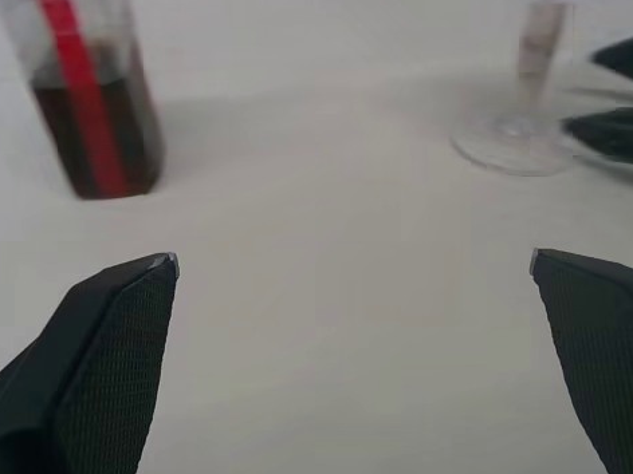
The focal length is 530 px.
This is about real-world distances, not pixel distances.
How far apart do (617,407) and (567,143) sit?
23.0cm

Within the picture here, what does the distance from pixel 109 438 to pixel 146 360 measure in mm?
17

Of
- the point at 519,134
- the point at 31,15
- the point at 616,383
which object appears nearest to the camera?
the point at 616,383

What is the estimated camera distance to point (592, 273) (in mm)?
83

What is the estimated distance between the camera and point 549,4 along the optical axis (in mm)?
233

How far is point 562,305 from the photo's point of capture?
0.303ft

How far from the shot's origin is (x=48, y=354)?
0.211ft

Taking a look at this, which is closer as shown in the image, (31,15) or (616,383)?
(616,383)

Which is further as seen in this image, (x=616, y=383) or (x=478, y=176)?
(x=478, y=176)

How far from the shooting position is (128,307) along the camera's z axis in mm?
78

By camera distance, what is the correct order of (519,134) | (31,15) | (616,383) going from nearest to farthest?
(616,383)
(31,15)
(519,134)

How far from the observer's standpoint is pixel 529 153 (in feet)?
0.877

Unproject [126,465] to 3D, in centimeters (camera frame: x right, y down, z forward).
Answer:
(-2.6, 3.2, 7.3)

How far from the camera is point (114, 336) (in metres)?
0.072

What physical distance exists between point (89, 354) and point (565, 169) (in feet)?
0.827

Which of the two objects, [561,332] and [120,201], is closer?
[561,332]

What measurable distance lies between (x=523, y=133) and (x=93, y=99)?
214 millimetres

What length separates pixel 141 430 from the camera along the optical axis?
7.9 cm

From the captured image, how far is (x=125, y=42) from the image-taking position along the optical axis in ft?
0.707

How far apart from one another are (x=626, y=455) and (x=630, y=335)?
1.7 cm

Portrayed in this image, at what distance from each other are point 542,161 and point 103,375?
24.8cm

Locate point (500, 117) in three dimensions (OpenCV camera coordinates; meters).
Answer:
(0.102, -0.067, 0.290)

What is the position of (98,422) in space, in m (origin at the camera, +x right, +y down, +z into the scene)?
(-0.027, 0.023, 0.066)
